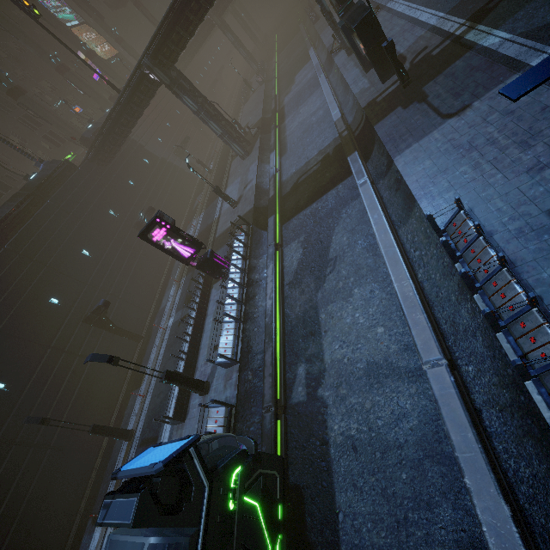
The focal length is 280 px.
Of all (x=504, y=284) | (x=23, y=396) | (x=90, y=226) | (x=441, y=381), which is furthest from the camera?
(x=90, y=226)

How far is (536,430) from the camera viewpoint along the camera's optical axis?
5.98 meters

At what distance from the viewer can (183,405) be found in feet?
48.1

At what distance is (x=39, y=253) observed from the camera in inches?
882

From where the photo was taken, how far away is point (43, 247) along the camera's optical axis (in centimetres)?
2292

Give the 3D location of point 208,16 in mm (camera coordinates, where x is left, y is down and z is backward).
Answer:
(11981, -46454, -49469)

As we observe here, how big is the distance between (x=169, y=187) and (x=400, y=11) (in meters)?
30.7

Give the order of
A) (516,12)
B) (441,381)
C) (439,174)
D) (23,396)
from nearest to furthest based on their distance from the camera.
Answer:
(441,381) < (439,174) < (516,12) < (23,396)

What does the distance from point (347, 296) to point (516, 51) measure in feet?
38.9

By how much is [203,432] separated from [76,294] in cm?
1795

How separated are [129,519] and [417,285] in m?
10.4

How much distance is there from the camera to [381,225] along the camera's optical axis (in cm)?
1195

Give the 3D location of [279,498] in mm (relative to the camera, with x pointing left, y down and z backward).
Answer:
(-148, 7001, -8633)

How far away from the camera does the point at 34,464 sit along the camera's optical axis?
16.9 meters

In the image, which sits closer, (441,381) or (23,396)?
(441,381)

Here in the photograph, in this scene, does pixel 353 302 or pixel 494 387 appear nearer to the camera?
pixel 494 387

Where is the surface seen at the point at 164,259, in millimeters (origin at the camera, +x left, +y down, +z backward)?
(12806, -1744, -31891)

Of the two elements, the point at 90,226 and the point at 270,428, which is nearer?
the point at 270,428

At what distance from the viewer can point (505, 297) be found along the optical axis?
22.0 ft

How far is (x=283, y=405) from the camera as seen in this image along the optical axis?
11586 millimetres

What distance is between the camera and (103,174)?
101 ft

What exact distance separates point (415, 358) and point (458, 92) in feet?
38.8

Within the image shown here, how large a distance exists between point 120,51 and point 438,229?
4233 inches
